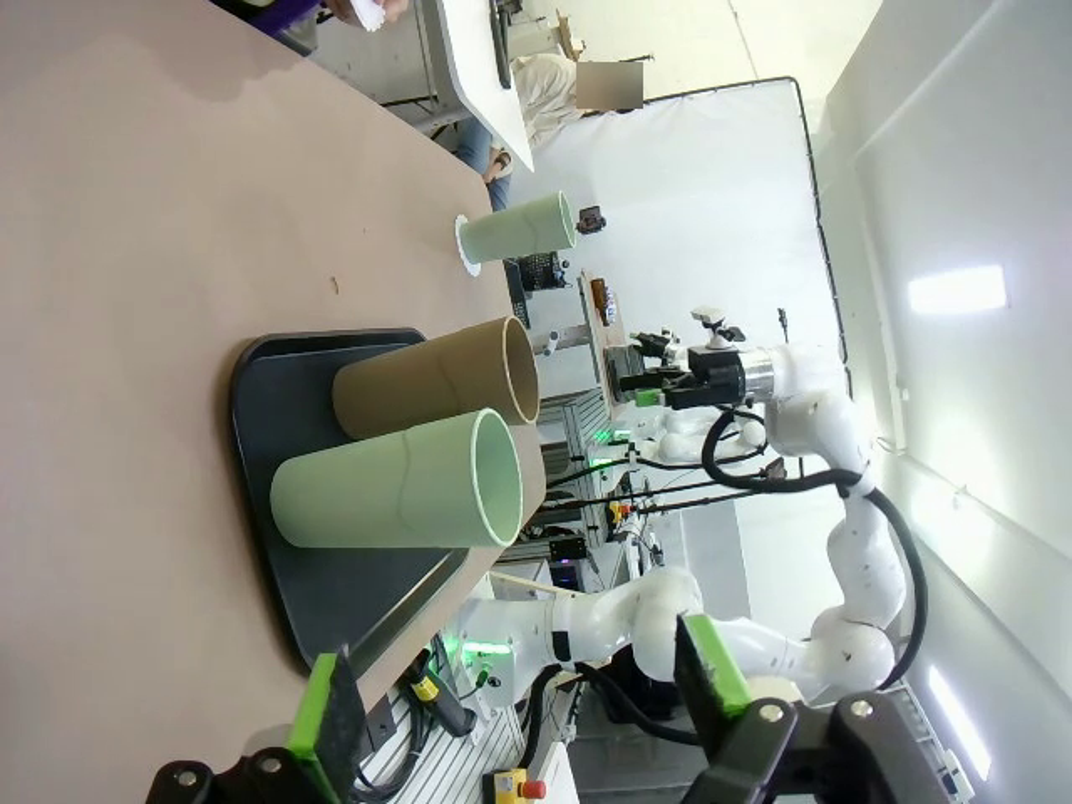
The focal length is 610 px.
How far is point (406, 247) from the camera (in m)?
0.671
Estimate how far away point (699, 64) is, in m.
3.351
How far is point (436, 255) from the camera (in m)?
0.763
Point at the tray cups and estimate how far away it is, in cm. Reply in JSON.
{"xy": [404, 486], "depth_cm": 34.7}
